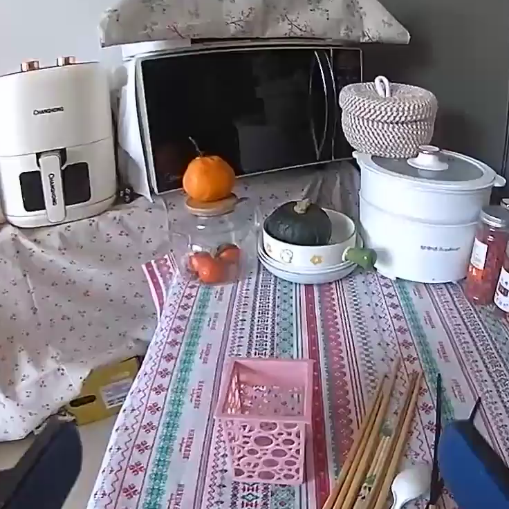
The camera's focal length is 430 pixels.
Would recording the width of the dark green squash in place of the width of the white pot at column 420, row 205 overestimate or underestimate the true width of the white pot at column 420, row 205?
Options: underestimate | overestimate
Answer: underestimate
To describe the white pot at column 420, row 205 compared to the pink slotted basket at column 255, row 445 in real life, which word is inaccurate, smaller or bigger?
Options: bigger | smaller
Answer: smaller
